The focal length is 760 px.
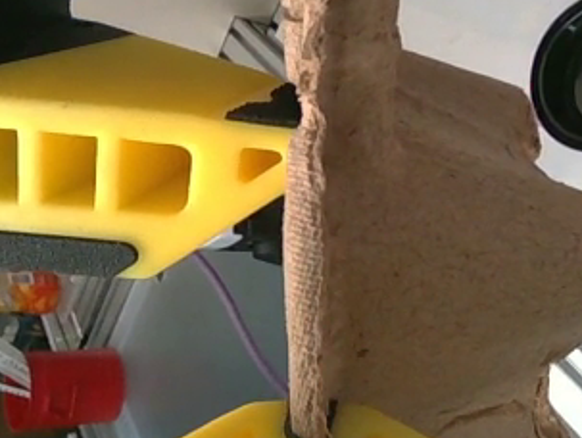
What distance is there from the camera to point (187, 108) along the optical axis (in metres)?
0.104

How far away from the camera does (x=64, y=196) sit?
10.9cm

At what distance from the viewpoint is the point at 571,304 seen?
11.2cm

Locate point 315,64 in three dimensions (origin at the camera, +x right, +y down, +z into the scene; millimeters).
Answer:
(3, -16, 76)

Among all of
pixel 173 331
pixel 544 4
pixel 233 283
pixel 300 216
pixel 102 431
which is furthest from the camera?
pixel 102 431

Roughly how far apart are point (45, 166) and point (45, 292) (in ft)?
3.431

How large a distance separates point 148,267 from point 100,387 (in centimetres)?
84.3

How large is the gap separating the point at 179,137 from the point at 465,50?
48.5 cm

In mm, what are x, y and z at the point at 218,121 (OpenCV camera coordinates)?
(-10, -13, 101)

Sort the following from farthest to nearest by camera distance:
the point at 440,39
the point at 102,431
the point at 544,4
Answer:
the point at 102,431, the point at 440,39, the point at 544,4

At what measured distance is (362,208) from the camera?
8.8 centimetres

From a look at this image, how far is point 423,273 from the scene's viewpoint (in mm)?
97

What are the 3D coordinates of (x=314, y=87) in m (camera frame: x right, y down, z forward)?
(0.002, -0.014, 0.077)

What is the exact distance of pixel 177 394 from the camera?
0.831 metres

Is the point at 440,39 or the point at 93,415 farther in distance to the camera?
the point at 93,415

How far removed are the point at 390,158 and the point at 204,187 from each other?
0.094 feet

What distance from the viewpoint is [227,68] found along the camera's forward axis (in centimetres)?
12.8

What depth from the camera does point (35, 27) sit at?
147 millimetres

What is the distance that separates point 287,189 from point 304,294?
0.038 ft

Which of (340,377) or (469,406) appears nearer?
(340,377)

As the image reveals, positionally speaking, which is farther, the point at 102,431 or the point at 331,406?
the point at 102,431

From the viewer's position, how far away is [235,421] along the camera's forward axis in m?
0.086

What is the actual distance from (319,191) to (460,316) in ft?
0.107
